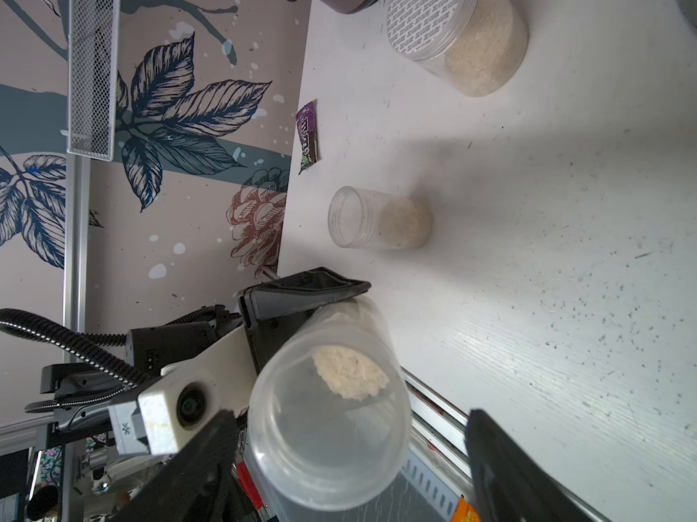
(1) What's the z-distance of the surface at (221, 372) from the camera? Reply in plain English.
Solution: Depth: 0.188 m.
(2) What's the z-distance of the surface at (4, 233) from the camera? Reply in plain English.
Solution: Depth: 0.479 m.
(3) What's the z-distance of the surface at (58, 165) from the camera? Reply in plain English.
Solution: Depth: 0.496 m.
(4) What's the z-distance of the surface at (506, 59) from the camera? Reply in plain English.
Solution: Depth: 0.288 m.
(5) What's the z-distance of the surface at (324, 451) from the camera? Reply in plain English.
Solution: Depth: 0.099 m.
(6) What's the z-distance of the surface at (335, 470) from the camera? Reply in plain English.
Solution: Depth: 0.096 m.
